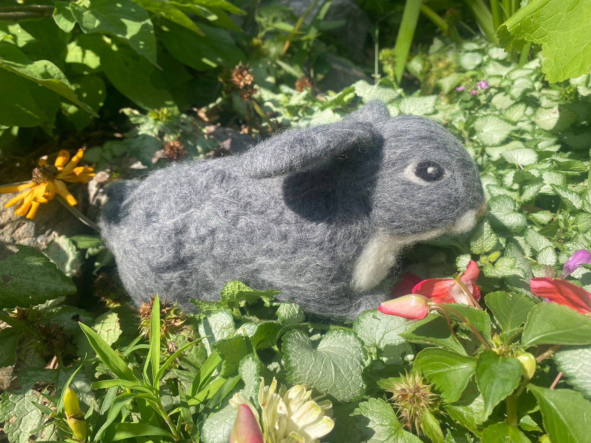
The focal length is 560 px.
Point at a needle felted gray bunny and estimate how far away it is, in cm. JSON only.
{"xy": [295, 213], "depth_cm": 28.2}
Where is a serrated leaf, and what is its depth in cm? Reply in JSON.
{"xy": [325, 363], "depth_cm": 25.3}
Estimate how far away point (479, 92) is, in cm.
41.5
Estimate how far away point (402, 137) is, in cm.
28.8
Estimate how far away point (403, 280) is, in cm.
32.3
